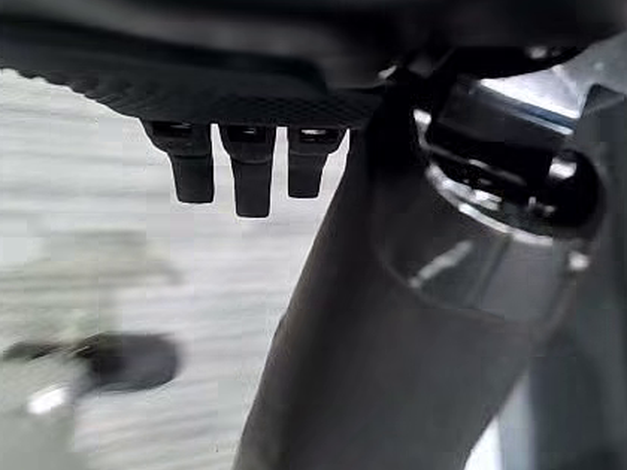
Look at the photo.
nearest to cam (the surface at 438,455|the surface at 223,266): the surface at 438,455
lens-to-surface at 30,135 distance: 0.53m
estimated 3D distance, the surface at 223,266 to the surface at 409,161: 0.55m
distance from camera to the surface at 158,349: 0.57m
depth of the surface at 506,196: 0.08m
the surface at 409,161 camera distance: 0.08m
